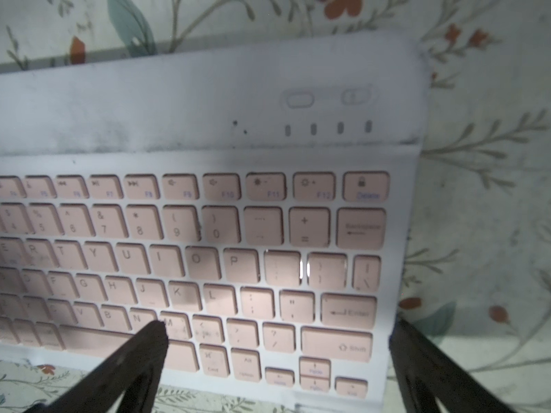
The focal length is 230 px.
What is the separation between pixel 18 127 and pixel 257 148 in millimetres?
101

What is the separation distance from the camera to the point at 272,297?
0.311 feet

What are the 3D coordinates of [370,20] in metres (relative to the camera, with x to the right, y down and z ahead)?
(0.027, -0.049, 0.064)

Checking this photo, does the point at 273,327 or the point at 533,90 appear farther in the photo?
the point at 273,327

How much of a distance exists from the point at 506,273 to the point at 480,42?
0.07m

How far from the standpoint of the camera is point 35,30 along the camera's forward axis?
85 mm

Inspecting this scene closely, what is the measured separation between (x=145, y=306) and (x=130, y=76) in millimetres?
91

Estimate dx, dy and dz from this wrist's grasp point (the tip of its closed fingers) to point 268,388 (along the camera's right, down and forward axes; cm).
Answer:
(-0.6, 3.2, 1.6)

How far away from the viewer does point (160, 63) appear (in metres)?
0.08

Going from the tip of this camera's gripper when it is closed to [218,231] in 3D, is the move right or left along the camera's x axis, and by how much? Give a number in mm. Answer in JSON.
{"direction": "left", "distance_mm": 25}

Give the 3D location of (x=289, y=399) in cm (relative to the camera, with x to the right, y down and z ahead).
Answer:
(0.7, 8.6, 11.2)

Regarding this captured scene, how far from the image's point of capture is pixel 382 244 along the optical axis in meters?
0.08

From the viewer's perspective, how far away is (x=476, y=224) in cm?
7.5

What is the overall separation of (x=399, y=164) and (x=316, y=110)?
0.03 metres

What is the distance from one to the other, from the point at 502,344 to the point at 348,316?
6.0cm

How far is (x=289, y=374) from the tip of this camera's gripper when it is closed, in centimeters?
2.5

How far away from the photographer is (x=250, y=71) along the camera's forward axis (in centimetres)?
7.3

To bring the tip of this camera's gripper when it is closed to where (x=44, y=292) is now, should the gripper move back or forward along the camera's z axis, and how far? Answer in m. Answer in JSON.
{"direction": "forward", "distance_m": 0.025}

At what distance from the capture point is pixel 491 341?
0.290 feet

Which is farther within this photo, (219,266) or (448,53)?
(219,266)

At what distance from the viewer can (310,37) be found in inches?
2.70

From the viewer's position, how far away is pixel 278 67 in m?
0.07

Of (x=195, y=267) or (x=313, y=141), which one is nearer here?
(x=313, y=141)

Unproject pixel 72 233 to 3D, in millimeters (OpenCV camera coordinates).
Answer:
(-91, 11, 106)

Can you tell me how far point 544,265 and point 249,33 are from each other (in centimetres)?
11.9
